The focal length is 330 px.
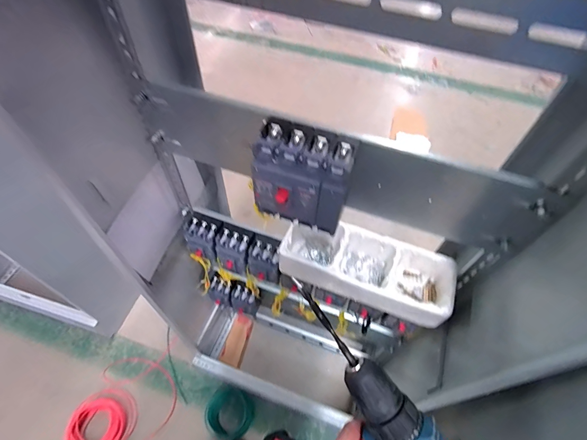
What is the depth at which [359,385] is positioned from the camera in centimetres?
29.7

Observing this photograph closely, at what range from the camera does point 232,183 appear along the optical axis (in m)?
1.76

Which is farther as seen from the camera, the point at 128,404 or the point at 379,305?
the point at 128,404

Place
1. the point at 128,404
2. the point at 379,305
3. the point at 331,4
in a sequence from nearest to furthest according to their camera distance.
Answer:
1. the point at 331,4
2. the point at 379,305
3. the point at 128,404

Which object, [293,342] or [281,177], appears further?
[293,342]

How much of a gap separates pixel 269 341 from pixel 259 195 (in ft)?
3.62

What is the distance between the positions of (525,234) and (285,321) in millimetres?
936

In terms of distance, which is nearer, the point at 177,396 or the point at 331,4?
the point at 331,4

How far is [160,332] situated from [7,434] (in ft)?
2.13

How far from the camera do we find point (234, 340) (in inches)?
57.29

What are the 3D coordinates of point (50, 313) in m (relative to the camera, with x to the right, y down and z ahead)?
(-1.027, 0.397, 1.412)

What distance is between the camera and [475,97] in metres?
2.39

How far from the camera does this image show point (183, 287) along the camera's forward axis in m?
1.05

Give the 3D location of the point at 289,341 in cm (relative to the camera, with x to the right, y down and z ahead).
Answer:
(-1.7, 52.5, 144.5)

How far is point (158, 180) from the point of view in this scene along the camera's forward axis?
0.75 meters

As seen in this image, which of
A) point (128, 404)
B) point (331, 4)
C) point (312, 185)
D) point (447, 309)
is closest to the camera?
point (331, 4)

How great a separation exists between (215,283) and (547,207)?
0.88 meters

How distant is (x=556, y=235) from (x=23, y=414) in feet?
6.22

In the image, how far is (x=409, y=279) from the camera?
0.71 metres

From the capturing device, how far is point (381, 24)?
0.35 meters

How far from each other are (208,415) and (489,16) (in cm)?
152.0

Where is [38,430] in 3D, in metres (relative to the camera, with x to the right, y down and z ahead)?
(-1.022, 0.845, 1.341)

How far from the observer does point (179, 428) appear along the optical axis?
1.31 meters
